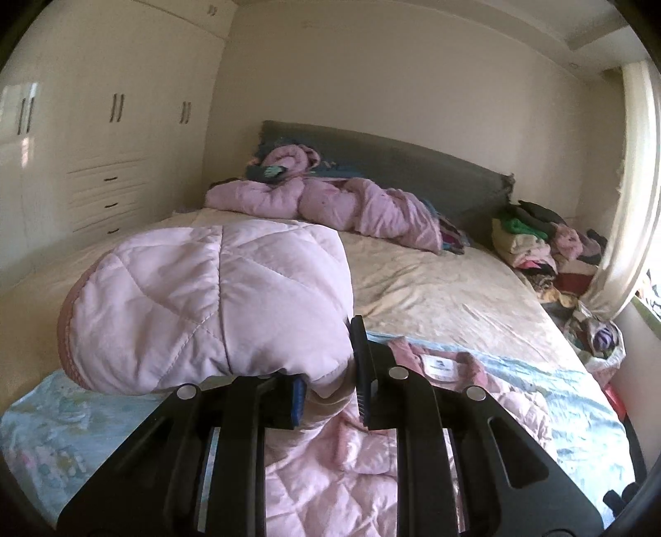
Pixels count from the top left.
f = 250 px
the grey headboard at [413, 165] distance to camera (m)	1.8
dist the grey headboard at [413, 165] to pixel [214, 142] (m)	2.0
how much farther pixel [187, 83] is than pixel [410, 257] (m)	0.5
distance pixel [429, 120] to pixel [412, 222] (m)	1.2
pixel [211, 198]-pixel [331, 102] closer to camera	pixel [211, 198]
